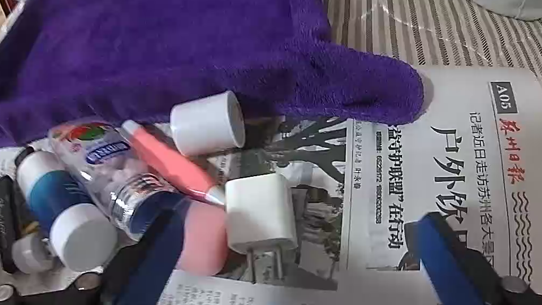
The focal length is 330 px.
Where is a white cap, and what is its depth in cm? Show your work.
Location: (207, 124)
Edges: (201, 99), (213, 152)
Apparent span = √((213 - 201)² + (152 - 99)²) = 54 px
Physical span ≈ 2.7 cm
Depth = focal length · physical span / apparent span = 330 · 2.7 / 54 = 16.5 cm
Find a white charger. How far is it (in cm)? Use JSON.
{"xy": [261, 221], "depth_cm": 12.7}
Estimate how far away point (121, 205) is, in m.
0.133
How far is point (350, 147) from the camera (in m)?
0.163
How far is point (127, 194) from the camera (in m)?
0.135
